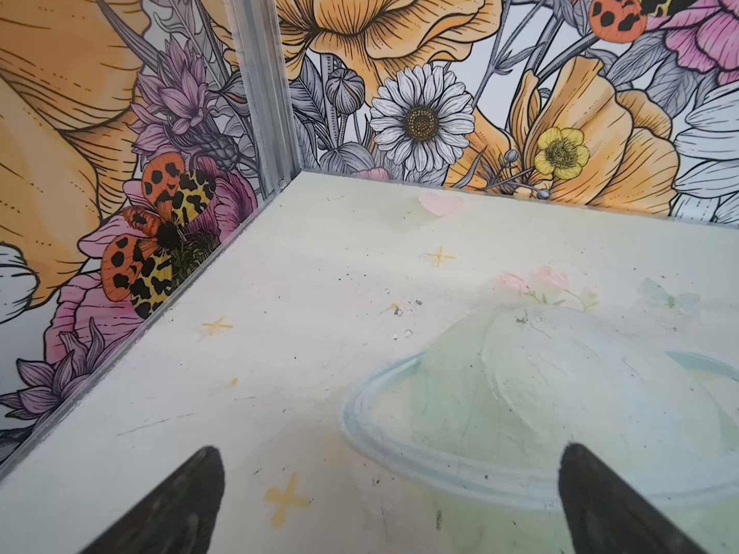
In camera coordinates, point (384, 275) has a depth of 31.0 centimetres.
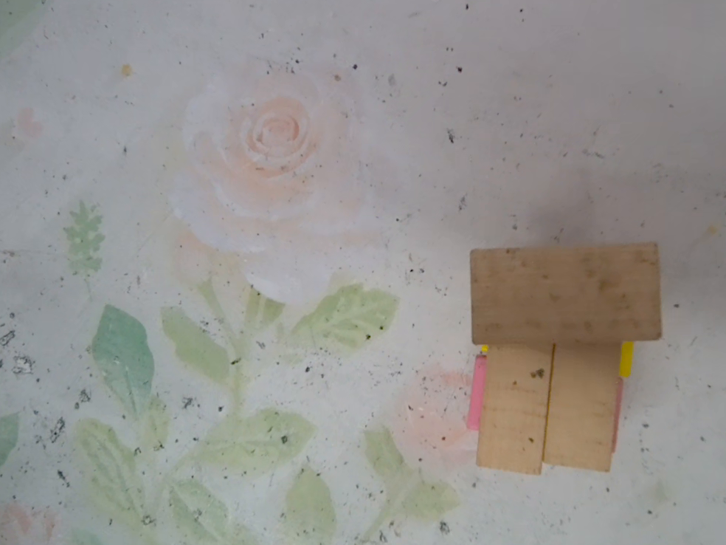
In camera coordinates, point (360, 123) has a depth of 25.1 centimetres.
